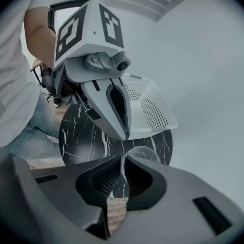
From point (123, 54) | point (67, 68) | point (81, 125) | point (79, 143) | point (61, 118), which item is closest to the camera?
point (67, 68)

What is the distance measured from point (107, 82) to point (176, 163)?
2.207 ft

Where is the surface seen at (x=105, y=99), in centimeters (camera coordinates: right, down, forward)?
(-2.5, -3.5, 10.7)

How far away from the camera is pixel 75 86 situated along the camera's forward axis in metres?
0.106

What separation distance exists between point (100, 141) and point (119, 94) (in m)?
0.313

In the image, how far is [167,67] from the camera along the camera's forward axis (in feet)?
1.796

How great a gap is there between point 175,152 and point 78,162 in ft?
2.155

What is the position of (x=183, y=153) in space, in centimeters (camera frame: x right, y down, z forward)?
(44.1, 22.6, 39.5)

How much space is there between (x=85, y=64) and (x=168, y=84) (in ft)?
2.469

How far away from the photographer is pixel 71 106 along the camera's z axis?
16.84 inches

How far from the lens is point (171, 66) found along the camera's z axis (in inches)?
19.83

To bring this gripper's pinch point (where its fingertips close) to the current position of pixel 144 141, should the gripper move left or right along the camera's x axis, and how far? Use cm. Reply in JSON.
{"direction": "right", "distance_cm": 14.4}

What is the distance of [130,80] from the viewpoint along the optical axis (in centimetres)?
41.7

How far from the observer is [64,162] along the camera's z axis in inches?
10.93

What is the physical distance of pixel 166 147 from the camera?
1.503ft

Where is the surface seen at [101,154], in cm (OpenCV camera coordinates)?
(-10.7, 16.7, 34.6)

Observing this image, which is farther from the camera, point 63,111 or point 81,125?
point 63,111

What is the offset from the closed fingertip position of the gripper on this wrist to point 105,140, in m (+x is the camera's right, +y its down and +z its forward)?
(-0.090, 0.051, 0.278)

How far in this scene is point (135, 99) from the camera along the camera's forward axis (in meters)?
0.566

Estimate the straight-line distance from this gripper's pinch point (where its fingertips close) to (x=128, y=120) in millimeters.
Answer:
63

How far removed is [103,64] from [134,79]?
0.385 m

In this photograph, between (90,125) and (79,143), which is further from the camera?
(90,125)

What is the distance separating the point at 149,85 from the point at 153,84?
0.110 feet

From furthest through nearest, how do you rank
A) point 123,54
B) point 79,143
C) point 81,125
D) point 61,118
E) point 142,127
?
point 61,118 → point 142,127 → point 81,125 → point 79,143 → point 123,54

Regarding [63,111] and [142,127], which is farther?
[63,111]

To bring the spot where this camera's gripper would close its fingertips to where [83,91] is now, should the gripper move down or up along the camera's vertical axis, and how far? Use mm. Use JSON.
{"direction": "up", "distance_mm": 95}

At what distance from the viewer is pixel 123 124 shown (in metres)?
0.124
